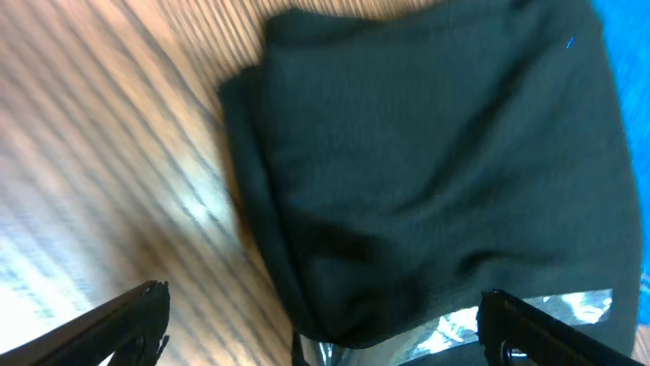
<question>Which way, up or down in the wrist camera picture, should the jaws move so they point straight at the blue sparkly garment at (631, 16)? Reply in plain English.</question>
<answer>The answer is up.</answer>
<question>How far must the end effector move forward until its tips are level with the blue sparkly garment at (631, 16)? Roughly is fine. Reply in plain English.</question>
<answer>The blue sparkly garment at (631, 16) is 12 cm ahead.</answer>
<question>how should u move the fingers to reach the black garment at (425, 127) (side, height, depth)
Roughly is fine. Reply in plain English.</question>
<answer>4 cm to the right, 4 cm up and 5 cm forward from the fingertips.</answer>
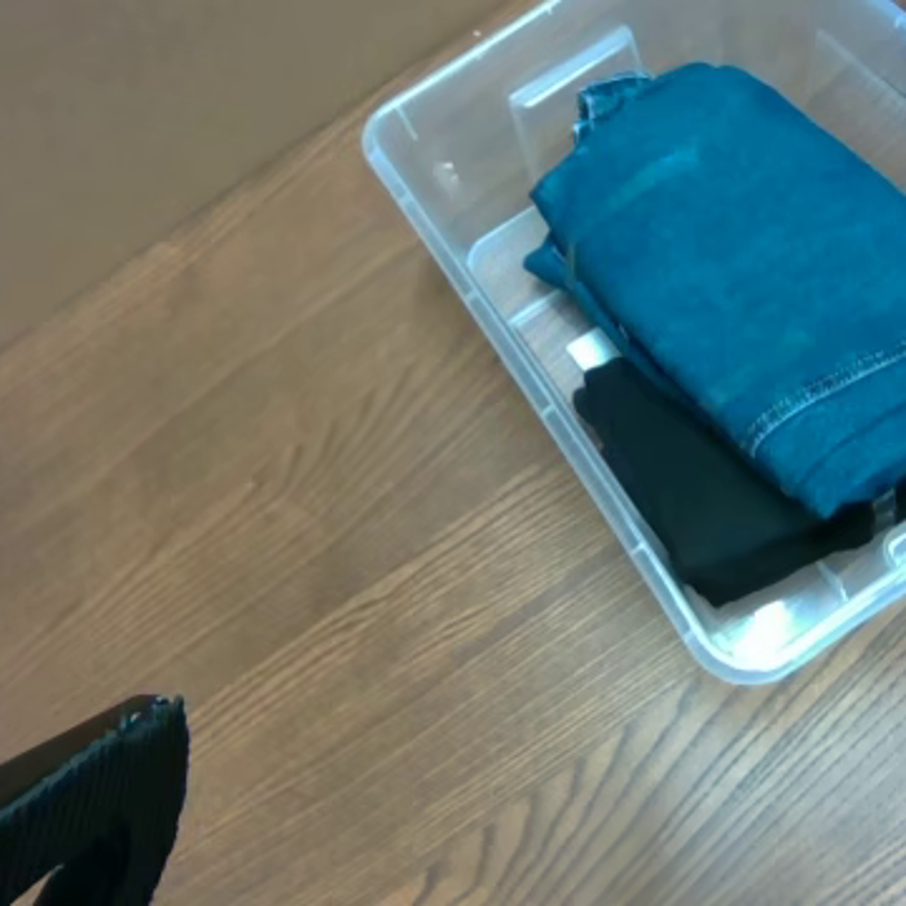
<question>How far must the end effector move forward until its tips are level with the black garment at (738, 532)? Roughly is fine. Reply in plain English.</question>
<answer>The black garment at (738, 532) is 28 cm ahead.</answer>
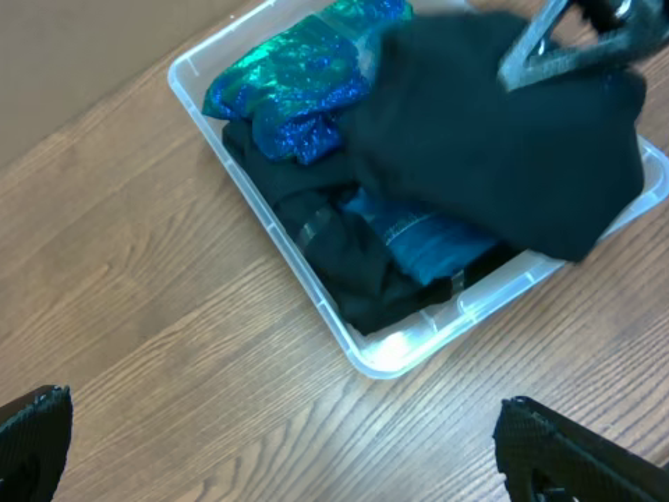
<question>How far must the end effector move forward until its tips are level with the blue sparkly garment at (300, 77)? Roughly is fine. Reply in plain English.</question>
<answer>The blue sparkly garment at (300, 77) is 36 cm ahead.</answer>
